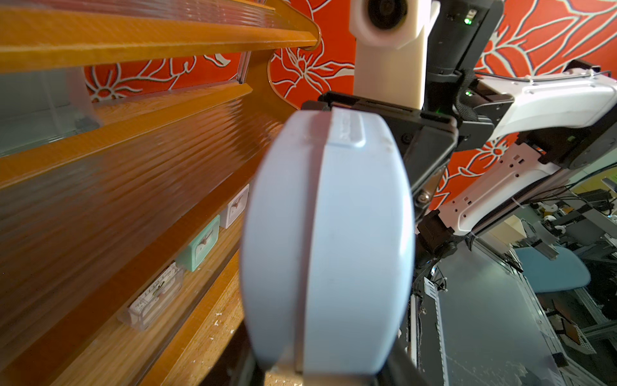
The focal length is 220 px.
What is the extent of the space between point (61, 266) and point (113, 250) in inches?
1.03

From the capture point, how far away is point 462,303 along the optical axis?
0.551 meters

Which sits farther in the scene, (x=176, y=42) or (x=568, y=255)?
(x=568, y=255)

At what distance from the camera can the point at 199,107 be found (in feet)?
1.059

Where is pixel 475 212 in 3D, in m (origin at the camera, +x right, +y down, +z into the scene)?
(0.333, 0.049, 0.441)

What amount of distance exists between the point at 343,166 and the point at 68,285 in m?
0.193

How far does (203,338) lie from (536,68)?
89.3 cm

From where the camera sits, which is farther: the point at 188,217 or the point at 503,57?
the point at 503,57

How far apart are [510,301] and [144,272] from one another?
91.8cm

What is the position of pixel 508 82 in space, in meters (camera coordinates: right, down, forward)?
(0.200, -0.099, 0.220)

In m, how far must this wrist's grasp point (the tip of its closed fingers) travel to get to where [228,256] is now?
0.295

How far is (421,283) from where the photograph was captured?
52.7 cm

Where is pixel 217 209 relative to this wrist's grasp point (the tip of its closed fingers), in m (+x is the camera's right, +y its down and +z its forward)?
(-0.096, -0.029, 0.125)

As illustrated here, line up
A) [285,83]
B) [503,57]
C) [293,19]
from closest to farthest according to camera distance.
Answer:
[293,19] < [503,57] < [285,83]

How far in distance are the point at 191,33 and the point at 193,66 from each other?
23.99 inches

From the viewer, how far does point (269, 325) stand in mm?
58

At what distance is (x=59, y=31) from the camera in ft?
0.277

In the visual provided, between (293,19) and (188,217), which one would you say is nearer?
(188,217)

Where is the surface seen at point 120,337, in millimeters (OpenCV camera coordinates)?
(-214, 158, 241)

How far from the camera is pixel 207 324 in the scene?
0.286 meters

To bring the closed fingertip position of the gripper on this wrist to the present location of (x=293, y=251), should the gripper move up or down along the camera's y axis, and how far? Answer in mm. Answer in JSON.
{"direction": "up", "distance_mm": 35}

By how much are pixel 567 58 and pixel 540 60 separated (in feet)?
0.168

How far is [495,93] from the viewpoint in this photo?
0.204m

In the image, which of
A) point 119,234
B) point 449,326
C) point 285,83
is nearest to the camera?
point 119,234

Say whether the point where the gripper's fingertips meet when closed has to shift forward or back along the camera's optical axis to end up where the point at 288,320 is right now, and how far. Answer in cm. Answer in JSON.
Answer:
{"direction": "back", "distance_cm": 3.8}

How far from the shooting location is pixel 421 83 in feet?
0.433

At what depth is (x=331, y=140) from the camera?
0.068 m
